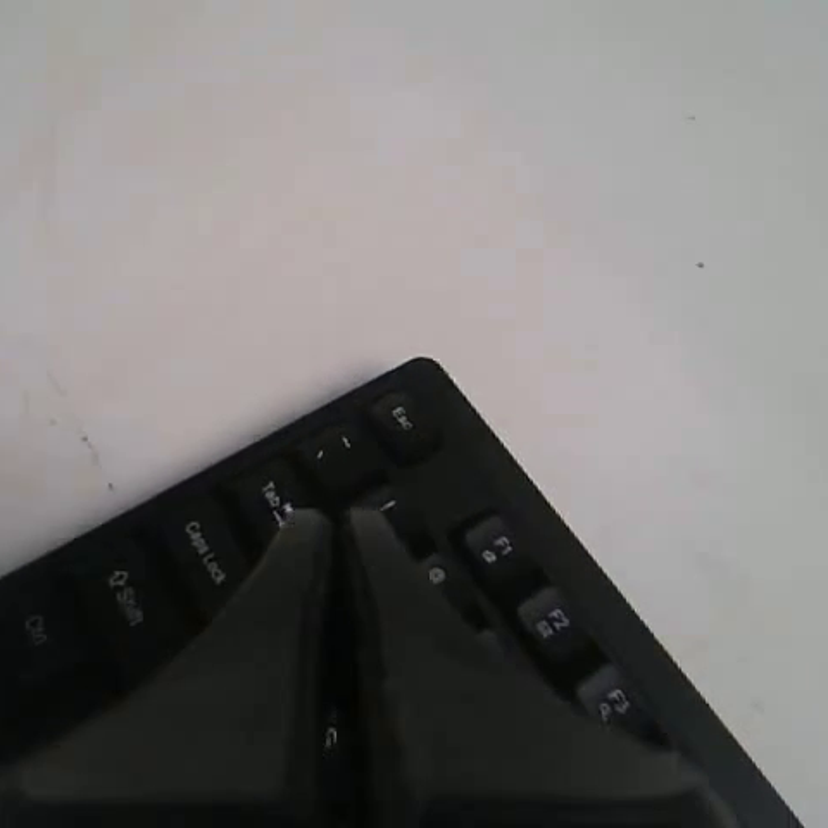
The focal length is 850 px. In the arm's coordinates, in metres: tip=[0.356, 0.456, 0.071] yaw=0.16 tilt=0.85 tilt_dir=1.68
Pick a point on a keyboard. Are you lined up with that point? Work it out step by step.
Keyboard: pixel (118, 604)
Where the gripper would land if lowered straight down: (293, 701)
Offset right in the image: about -0.039 m
Offset up in the image: about 0.015 m
Image right, in the arm's axes = (cos(yaw), sin(yaw)) = (cos(0.16), sin(0.16)) = (0.987, 0.159)
Image up, in the arm's axes = (-sin(yaw), cos(yaw)) = (-0.159, 0.987)
Move = offset right * image right + offset up * image up = -0.039 * (0.987, 0.159) + 0.015 * (-0.159, 0.987) = (-0.041, 0.009) m
Goal = tip + move = (0.356, 0.456) + (-0.041, 0.009) = (0.315, 0.465) m
Length of the move = sqrt((-0.041)^2 + 0.009^2) = 0.042 m
Lined up (within 0.02 m)? 0.042 >= 0.02, so no
